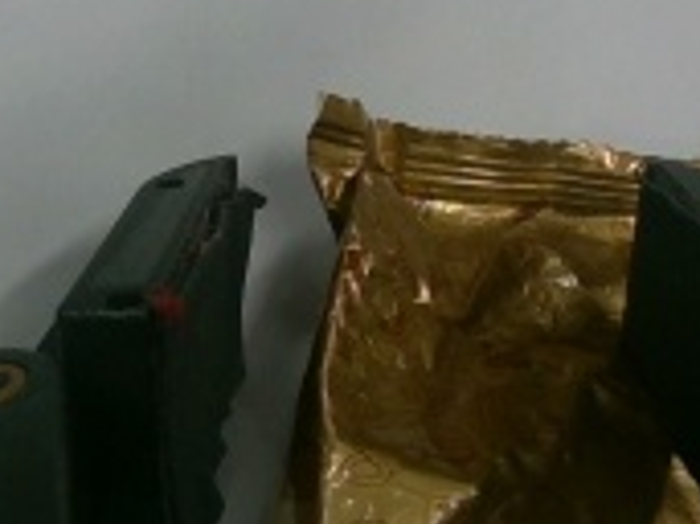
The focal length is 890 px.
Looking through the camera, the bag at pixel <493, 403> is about eighty-two millimetres away.
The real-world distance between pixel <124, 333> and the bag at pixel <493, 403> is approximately thirty-four millimetres.
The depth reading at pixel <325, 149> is eighty-eight millimetres.
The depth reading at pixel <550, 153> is ninety-three millimetres.
